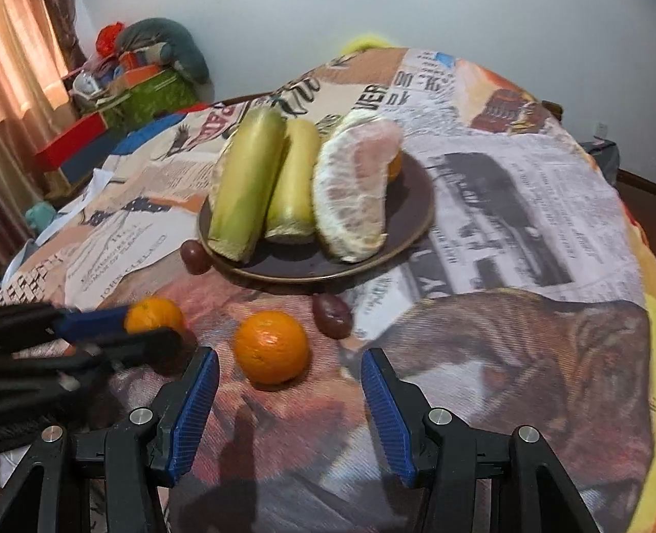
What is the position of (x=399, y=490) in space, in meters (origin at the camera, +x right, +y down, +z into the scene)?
(0.033, 0.094, 0.108)

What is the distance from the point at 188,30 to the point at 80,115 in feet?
2.614

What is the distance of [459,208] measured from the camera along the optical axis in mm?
234

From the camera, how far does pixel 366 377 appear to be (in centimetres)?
11.1

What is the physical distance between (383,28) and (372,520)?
5.194ft

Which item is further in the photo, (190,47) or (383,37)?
(190,47)

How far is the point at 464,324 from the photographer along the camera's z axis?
0.164 metres

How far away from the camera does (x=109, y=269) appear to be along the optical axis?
0.735 feet

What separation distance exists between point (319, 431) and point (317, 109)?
49.5cm

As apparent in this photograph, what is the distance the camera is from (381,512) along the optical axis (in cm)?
10.2

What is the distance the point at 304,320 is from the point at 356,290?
36 mm

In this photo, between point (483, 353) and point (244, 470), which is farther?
point (483, 353)

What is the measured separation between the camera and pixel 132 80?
3.746ft

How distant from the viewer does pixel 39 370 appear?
0.244 ft

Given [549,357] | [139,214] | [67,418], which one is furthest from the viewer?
[139,214]

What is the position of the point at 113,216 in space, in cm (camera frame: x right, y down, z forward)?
(-23.1, -5.8, 28.6)

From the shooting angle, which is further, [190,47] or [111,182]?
[190,47]

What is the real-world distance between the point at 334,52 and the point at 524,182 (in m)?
1.384

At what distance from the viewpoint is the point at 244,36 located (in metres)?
1.258

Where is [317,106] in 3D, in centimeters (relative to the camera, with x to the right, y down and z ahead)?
(-1.2, -27.4, 49.5)

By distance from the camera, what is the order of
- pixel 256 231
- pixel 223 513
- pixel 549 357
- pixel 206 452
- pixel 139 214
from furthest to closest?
pixel 139 214
pixel 256 231
pixel 549 357
pixel 206 452
pixel 223 513

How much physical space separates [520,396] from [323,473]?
0.344ft

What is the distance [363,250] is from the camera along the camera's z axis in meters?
0.193
